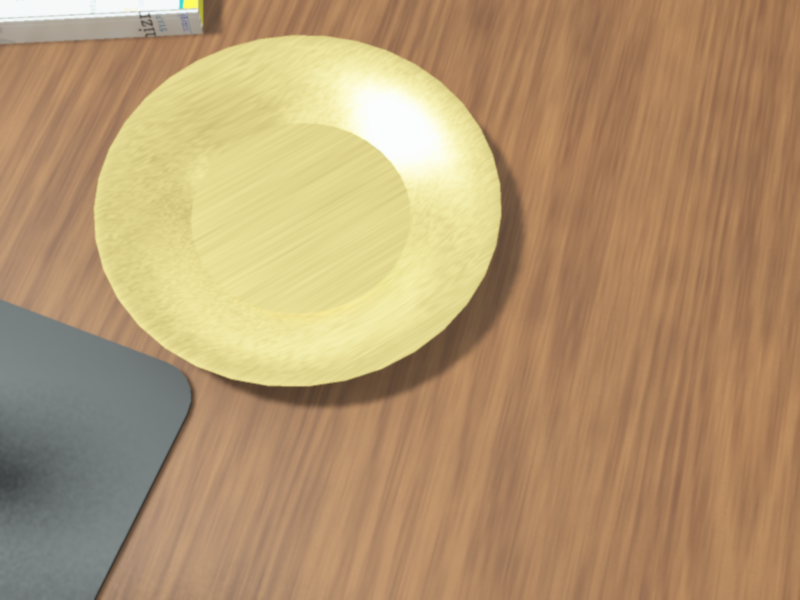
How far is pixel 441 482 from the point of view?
340 millimetres

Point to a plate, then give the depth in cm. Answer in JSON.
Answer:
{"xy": [297, 210], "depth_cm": 37.8}

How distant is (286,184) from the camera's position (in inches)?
15.08

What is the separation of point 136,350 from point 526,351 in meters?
0.14

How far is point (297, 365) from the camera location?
341mm

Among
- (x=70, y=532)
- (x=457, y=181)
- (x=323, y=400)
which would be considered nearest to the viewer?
(x=70, y=532)

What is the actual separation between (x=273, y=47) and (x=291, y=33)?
2.6 cm

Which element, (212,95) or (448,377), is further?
(212,95)

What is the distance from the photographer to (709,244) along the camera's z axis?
380 millimetres

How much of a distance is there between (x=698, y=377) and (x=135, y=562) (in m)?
0.20

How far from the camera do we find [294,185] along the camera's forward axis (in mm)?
383

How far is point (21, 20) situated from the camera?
40.2 centimetres

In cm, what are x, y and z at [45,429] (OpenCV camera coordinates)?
(-11.7, 4.3, 34.3)

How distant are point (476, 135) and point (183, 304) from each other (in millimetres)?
122

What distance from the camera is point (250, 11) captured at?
422mm

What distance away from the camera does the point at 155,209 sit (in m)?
0.37

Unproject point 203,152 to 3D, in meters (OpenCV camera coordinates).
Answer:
(-0.073, -0.055, 0.385)

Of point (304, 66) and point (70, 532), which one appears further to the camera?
point (304, 66)
